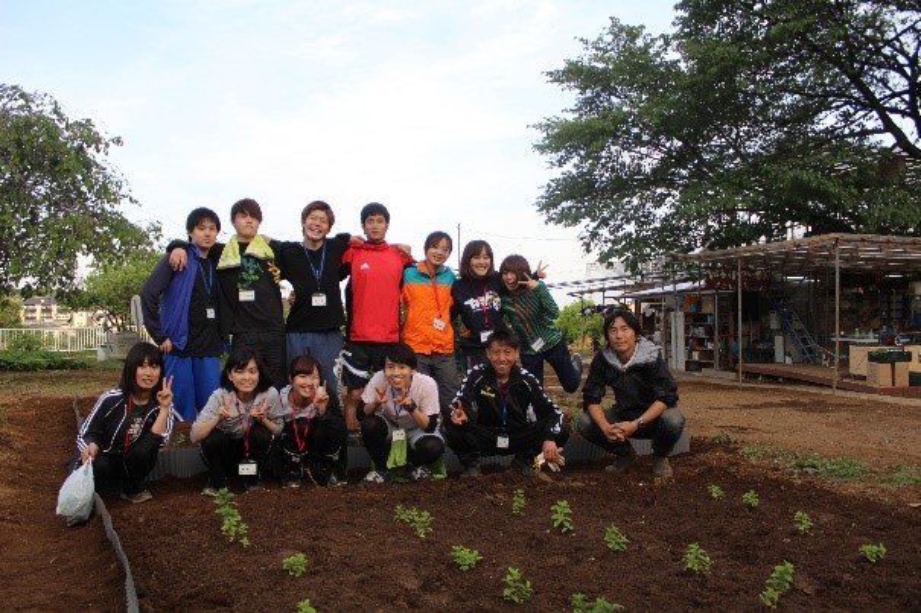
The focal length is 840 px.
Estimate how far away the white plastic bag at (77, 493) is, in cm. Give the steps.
Edge pixels: (83, 463), (72, 524)
Physical size ~ 32.4 cm
Apparent size = sqrt((83 - 72)**2 + (524 - 463)**2) = 62 px
Depth = focal length * physical size / apparent size = 840 * 32.4 / 62 = 439.0 cm
